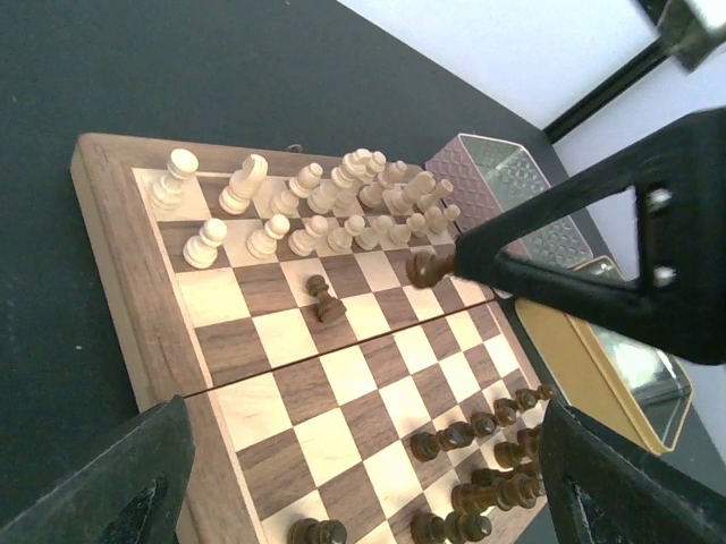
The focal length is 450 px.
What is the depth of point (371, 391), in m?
0.252
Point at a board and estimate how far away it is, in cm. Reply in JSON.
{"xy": [311, 435], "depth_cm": 21.6}
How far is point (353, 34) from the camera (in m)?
0.539
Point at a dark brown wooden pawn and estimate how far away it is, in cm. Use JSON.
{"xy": [331, 308], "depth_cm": 25.2}
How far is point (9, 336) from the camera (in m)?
0.181
